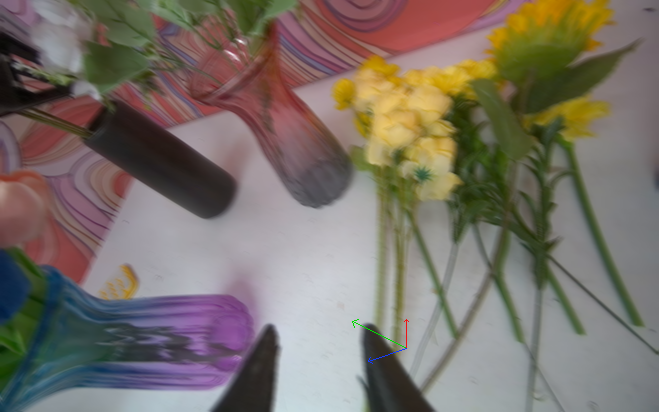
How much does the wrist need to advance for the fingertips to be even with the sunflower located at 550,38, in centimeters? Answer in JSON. {"answer_cm": 19.1}
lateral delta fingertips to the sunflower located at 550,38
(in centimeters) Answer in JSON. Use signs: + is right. {"right_cm": 21.0}
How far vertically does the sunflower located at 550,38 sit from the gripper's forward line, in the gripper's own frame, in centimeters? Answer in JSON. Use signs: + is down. {"down_cm": -12.1}
